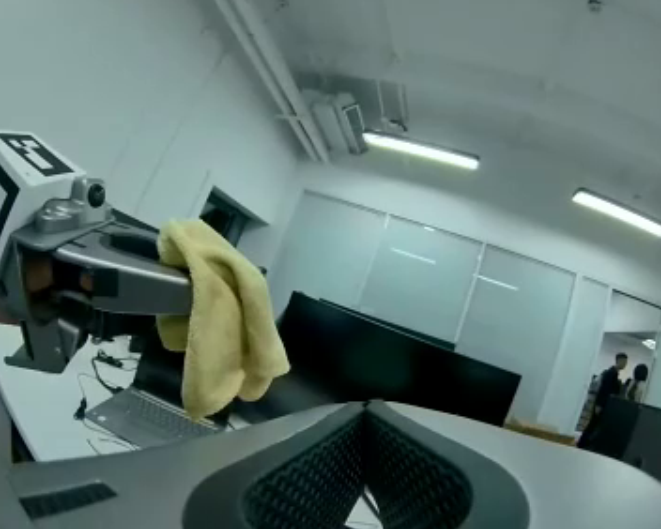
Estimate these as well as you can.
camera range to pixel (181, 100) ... 2.0 m
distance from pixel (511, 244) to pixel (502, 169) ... 1.0 m
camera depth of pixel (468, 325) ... 2.8 m
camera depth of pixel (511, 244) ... 2.8 m
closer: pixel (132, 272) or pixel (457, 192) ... pixel (132, 272)
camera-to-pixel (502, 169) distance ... 3.0 m
